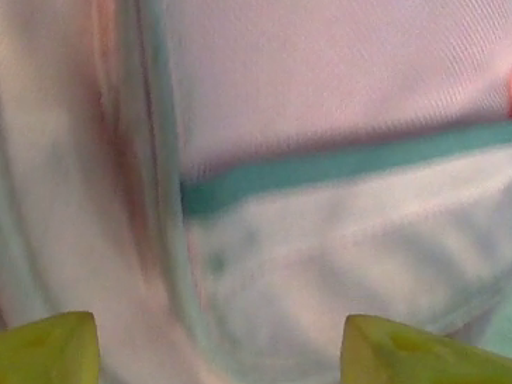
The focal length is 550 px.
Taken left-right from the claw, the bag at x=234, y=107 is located 0.3 centimeters right.
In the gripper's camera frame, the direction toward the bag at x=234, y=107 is up.
